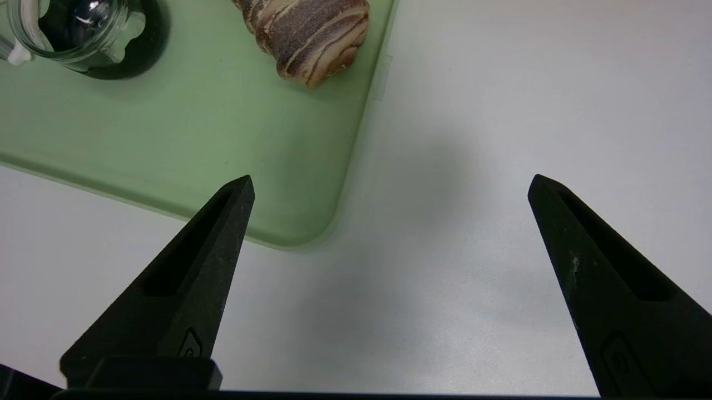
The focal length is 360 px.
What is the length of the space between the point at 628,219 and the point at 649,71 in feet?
0.29

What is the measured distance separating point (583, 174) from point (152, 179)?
28.1 centimetres

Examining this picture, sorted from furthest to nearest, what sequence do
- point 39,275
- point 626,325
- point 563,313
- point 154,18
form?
1. point 39,275
2. point 154,18
3. point 563,313
4. point 626,325

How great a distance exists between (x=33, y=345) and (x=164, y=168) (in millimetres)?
162

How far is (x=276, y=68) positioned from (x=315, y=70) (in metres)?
0.03

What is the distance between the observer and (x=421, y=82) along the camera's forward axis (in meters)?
0.23

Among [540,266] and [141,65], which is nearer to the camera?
[540,266]

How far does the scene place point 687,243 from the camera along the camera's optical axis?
0.20 metres

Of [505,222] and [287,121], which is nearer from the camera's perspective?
[505,222]

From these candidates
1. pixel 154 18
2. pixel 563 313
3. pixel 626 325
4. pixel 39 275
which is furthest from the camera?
pixel 39 275

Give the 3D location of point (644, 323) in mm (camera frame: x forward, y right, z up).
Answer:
(67, 54, -23)

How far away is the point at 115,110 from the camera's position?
0.26m

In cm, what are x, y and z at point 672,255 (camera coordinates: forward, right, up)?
(20.4, 17.9, -3.0)

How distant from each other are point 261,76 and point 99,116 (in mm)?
126

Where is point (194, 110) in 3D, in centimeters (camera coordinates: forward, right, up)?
(25.0, -11.4, 6.4)

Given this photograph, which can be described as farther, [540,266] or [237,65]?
[237,65]

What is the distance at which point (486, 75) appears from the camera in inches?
8.87

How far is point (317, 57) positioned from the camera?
206 millimetres

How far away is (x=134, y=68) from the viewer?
0.806 feet

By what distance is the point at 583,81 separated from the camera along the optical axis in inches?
8.55

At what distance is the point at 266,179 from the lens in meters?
0.24

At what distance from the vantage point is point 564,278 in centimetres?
9.6

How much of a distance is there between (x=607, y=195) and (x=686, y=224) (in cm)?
4.4
